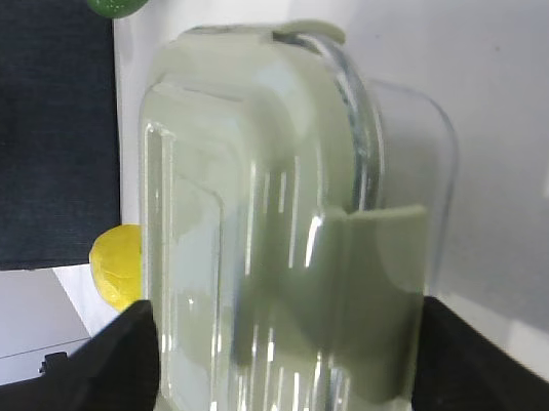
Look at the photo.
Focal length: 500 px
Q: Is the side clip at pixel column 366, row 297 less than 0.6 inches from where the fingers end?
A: No
